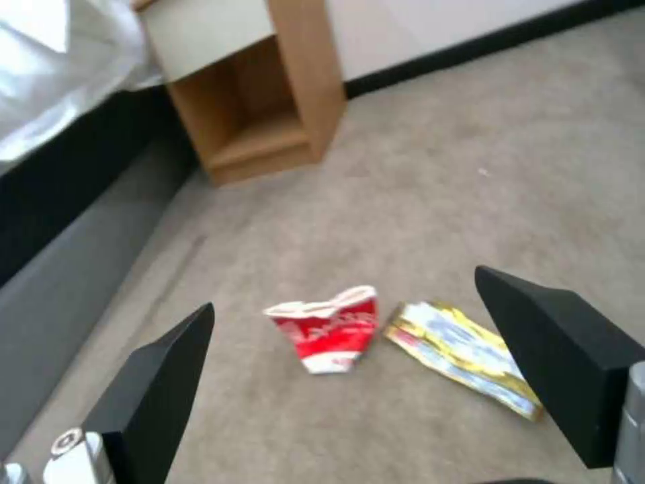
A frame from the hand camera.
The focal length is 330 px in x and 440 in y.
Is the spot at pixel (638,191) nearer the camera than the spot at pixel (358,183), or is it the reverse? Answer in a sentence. The spot at pixel (638,191) is closest.
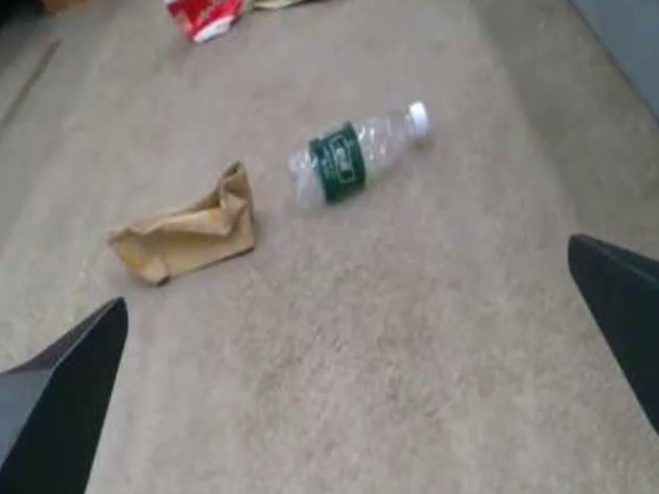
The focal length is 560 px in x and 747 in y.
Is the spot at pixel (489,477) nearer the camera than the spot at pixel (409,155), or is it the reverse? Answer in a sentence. The spot at pixel (489,477) is closest.
